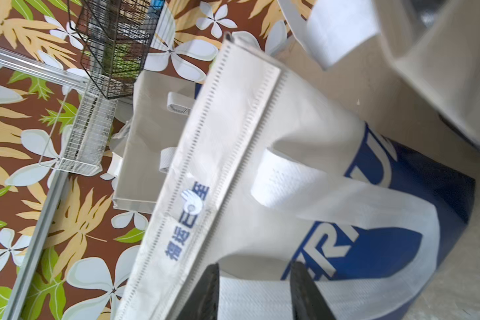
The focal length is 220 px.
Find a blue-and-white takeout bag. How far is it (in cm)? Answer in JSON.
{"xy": [283, 172], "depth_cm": 11.1}
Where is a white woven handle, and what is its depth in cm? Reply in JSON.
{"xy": [294, 188], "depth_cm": 11.1}
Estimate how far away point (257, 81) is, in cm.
10.8
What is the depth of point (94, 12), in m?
0.495
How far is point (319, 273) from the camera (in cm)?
15.0
